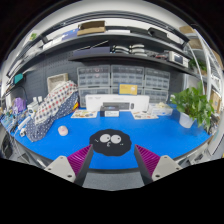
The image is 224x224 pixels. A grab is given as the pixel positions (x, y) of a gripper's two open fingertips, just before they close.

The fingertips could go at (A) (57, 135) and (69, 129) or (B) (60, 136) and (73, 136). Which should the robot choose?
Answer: A

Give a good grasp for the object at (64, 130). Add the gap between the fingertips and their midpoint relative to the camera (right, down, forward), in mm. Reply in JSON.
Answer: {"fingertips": [[58, 134], [68, 129]], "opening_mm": 77, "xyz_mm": [-301, 126, 469]}

